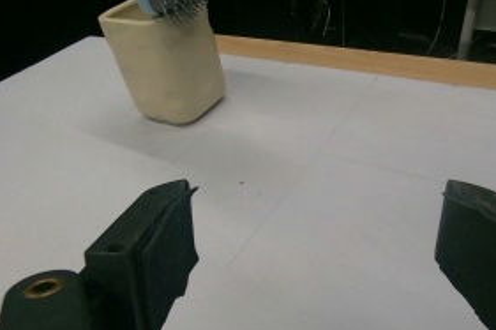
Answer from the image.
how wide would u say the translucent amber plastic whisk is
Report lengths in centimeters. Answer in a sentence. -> I don't see any translucent amber plastic whisk in this image.
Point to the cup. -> (166, 66)
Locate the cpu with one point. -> I can't spot any cpu.
